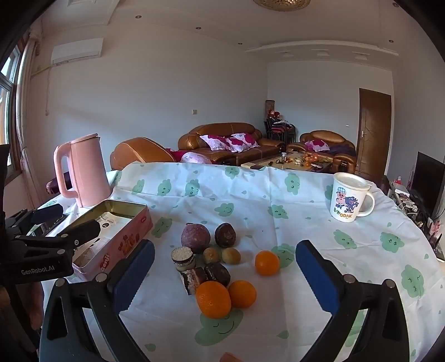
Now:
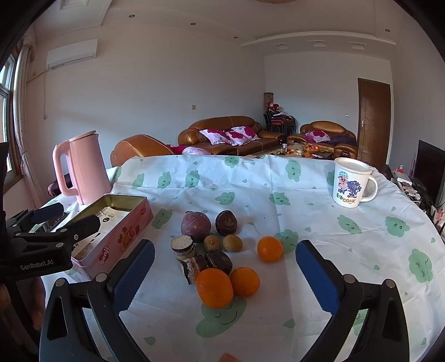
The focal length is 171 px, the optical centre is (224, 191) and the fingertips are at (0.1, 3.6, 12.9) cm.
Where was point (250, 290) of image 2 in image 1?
[247, 301]
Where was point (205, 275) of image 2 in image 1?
[205, 287]
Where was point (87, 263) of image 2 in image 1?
[88, 270]
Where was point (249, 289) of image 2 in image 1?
[247, 301]
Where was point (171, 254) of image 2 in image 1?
[171, 264]
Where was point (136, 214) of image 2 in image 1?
[136, 222]
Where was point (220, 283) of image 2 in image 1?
[219, 295]
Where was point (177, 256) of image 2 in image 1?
[177, 267]
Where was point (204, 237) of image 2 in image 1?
[204, 249]
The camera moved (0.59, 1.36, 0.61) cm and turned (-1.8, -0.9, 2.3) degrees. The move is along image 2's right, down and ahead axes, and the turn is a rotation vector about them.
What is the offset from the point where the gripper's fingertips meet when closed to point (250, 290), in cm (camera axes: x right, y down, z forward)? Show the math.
In image 1: (247, 301)
Lens distortion: too large to triangulate
Depth by eye ≈ 16.7 cm
Right of the camera ≈ 2.9 cm
Down from the camera ≈ 10.9 cm
From the fingertips = (right, down, depth) - fingertips = (2.9, 10.9, 16.7) - (0.1, 3.6, 12.9) = (2.8, 7.3, 3.8) cm
Between the fingers? no
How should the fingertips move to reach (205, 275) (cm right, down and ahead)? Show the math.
In image 1: (205, 287)
Lens distortion: too large to triangulate
Depth by eye ≈ 16.8 cm
Right of the camera ≈ -2.0 cm
Down from the camera ≈ 9.0 cm
From the fingertips = (right, down, depth) - fingertips = (-2.0, 9.0, 16.8) - (0.1, 3.6, 12.9) = (-2.1, 5.4, 3.9) cm
Between the fingers? no
